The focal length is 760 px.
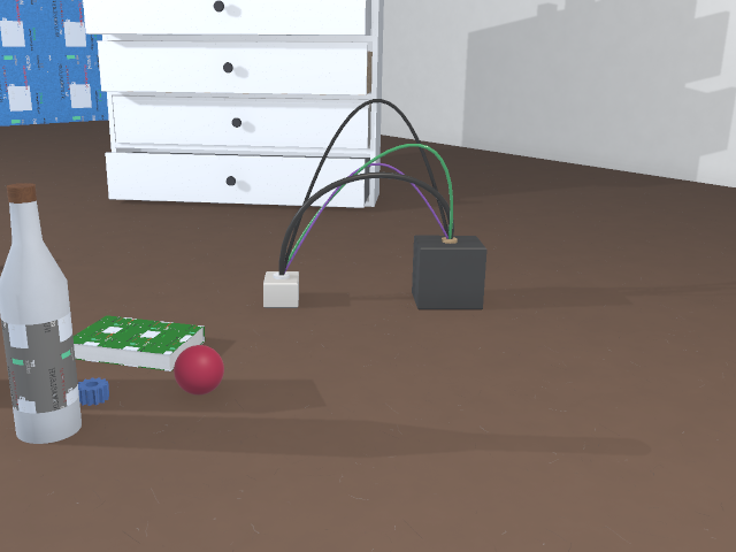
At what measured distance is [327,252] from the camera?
1.706 meters

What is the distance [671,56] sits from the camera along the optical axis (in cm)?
264.6

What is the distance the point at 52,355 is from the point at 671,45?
242.9cm

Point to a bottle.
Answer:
(37, 329)

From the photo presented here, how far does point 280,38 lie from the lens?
6.786 feet

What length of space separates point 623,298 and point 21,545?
1112mm

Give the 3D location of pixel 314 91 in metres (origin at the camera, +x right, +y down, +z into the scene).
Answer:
(-0.143, -0.493, 2.020)

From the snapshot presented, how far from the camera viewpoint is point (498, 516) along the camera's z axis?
77.0cm

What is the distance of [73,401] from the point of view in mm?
892

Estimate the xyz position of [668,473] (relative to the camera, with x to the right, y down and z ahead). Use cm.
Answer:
(33.3, 21.9, 85.9)

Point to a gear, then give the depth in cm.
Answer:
(93,391), 97.0 cm

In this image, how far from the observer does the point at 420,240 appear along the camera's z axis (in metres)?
1.367

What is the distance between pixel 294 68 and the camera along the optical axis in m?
2.007

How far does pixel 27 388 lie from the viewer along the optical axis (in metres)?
0.856

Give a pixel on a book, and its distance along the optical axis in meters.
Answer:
(136, 342), 1.113 meters

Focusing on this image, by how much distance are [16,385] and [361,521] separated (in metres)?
0.430

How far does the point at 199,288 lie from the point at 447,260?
0.480m
